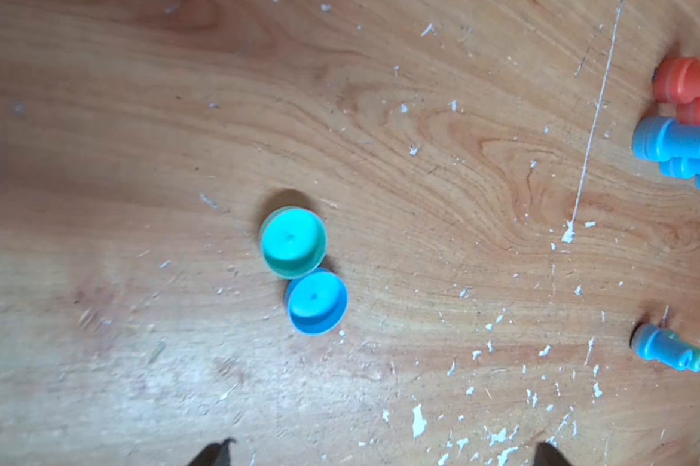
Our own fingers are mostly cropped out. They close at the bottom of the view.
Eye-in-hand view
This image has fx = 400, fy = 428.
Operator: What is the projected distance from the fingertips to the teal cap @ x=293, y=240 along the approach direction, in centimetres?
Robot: 8.1
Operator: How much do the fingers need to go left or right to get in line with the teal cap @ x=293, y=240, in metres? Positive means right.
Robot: -0.034
